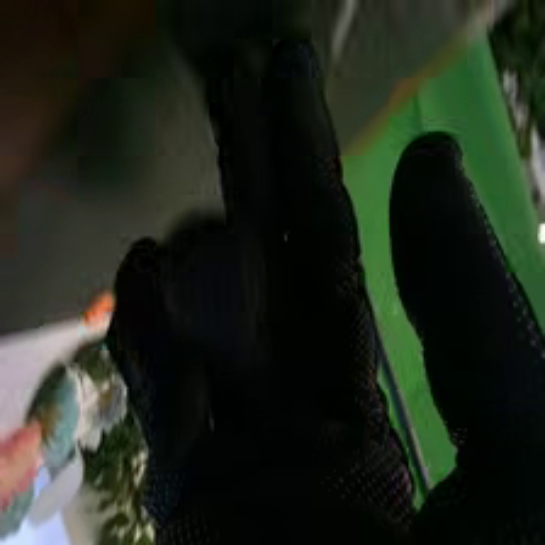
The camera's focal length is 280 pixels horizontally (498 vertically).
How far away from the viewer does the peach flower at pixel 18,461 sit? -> Estimated at 20.7 cm.
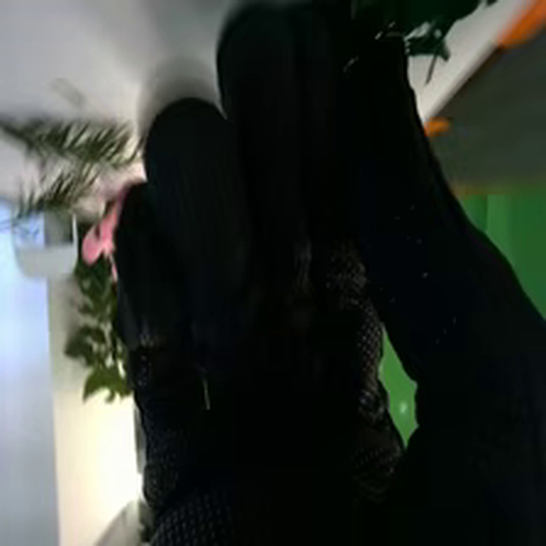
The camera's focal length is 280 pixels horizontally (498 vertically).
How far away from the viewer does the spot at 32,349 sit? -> Estimated at 241.2 cm.
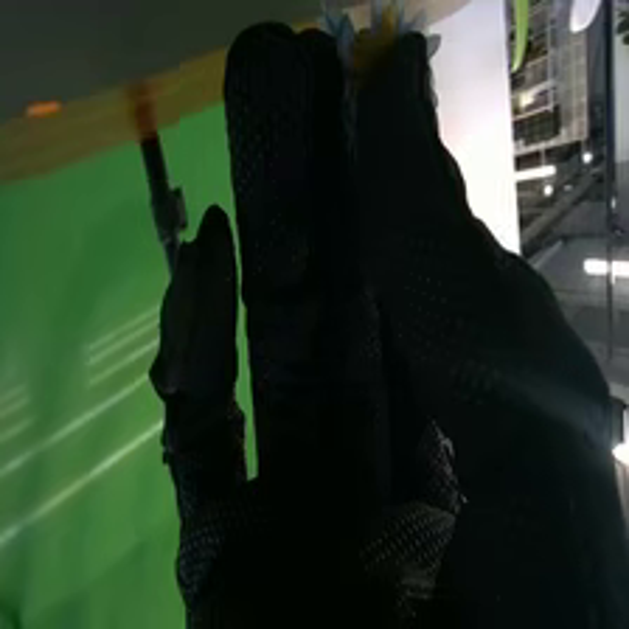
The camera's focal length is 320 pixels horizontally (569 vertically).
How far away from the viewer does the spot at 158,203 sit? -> Estimated at 37.5 cm.
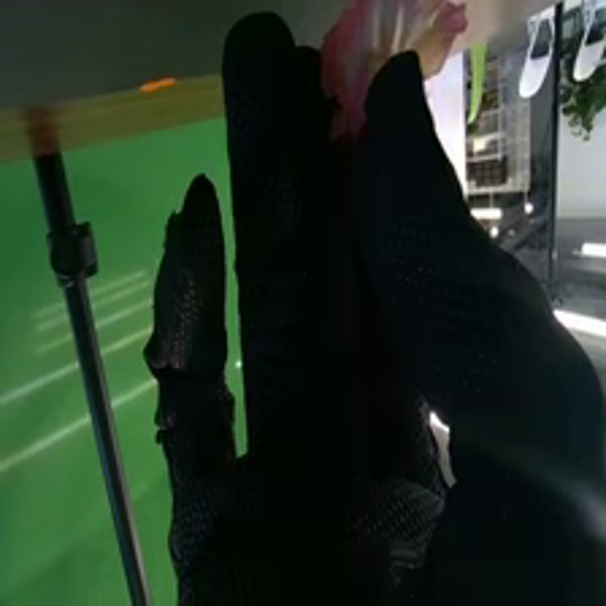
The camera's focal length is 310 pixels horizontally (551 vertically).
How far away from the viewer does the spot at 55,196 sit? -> Estimated at 29.5 cm.
